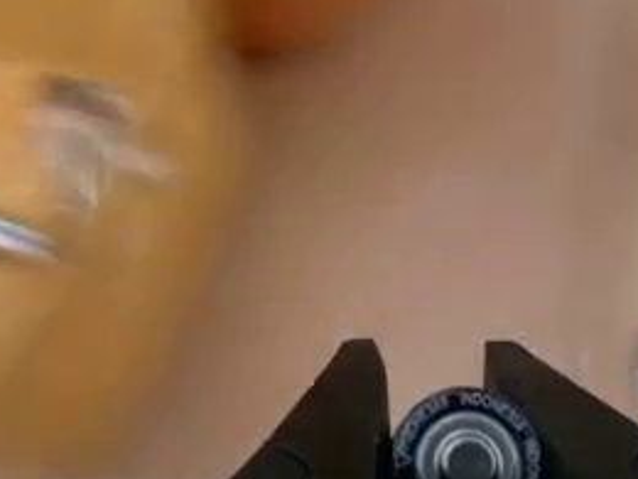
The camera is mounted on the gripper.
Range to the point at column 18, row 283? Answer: about 8.8in
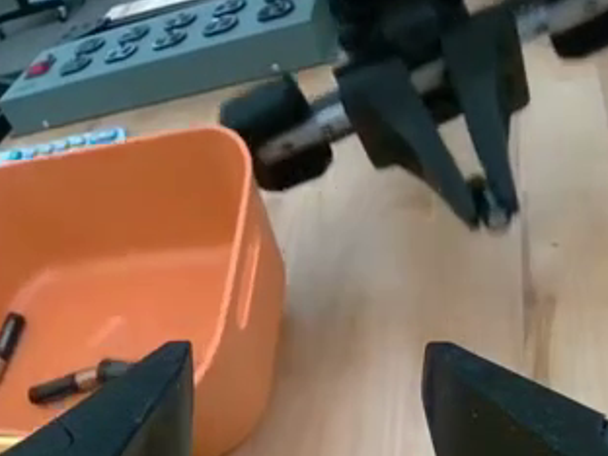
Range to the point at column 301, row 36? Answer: about 21.3in
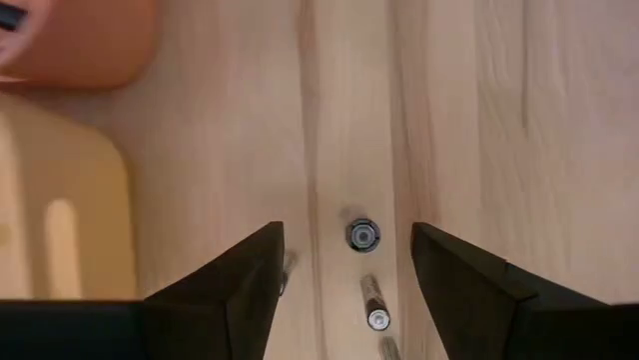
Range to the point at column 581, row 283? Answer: about 6.8in
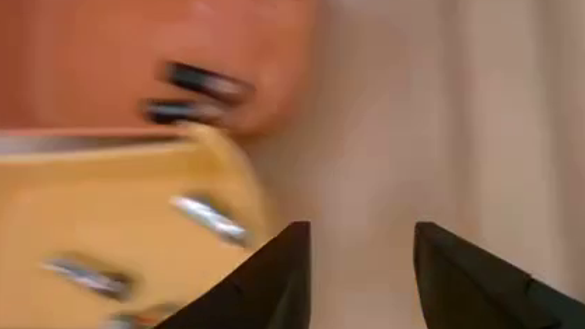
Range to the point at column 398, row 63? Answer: about 9.8in
